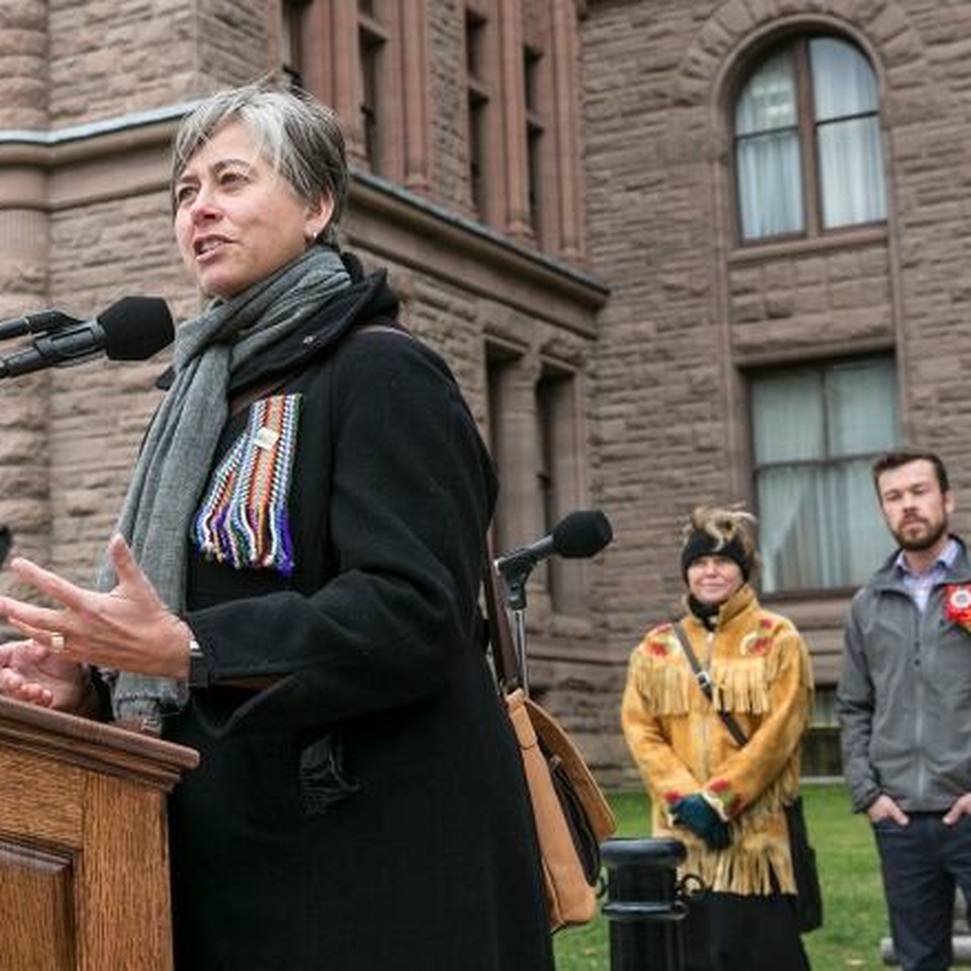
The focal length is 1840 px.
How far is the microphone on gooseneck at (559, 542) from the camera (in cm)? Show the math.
Opposite edges: (505, 576), (604, 513)
Real size ~ 34.5 cm
Size in pixels = sqrt((604 - 505)**2 + (576 - 513)**2) = 117 px
Depth = focal length * real size / size in pixels = 1840 * 34.5 / 117 = 542.6 cm
